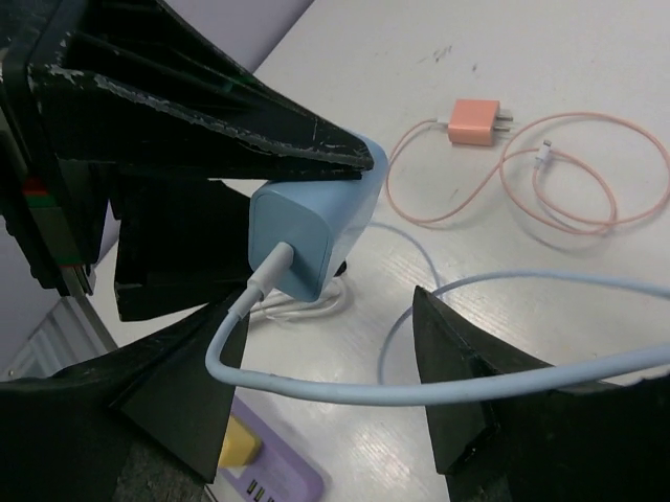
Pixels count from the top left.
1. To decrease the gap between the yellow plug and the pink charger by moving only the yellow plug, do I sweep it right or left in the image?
right
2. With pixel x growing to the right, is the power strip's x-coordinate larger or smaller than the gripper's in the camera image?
smaller
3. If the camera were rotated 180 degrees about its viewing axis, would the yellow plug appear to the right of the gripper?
yes
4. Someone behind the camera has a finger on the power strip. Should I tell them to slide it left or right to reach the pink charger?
right
